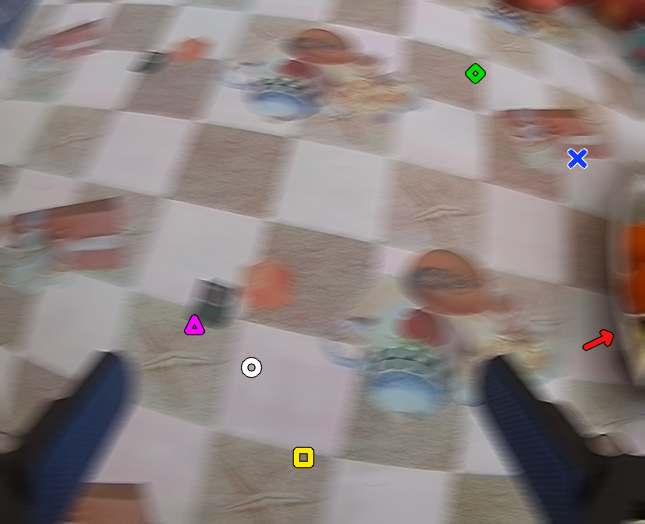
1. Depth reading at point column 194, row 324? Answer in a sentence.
From the viewpoint of this photo, point column 194, row 324 is 0.214 m away.
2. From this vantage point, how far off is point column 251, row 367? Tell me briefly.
Point column 251, row 367 sits 0.210 m from the camera.
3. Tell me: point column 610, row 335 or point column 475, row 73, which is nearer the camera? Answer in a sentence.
When point column 610, row 335 and point column 475, row 73 are compared by distance to the camera, the closer is point column 610, row 335.
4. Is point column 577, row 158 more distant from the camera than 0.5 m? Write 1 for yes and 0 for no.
0
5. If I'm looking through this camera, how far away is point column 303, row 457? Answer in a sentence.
Point column 303, row 457 lies at roughly 0.197 m from the camera.
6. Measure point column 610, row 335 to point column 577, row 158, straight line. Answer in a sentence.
Between point column 610, row 335 and point column 577, row 158, the distance is 0.135 m.
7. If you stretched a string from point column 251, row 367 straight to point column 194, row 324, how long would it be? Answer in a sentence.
The vector from point column 251, row 367 to point column 194, row 324 has a length of 0.039 m.
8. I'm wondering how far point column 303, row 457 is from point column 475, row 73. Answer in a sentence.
The actual distance between point column 475, row 73 and point column 303, row 457 is close to 0.294 m.
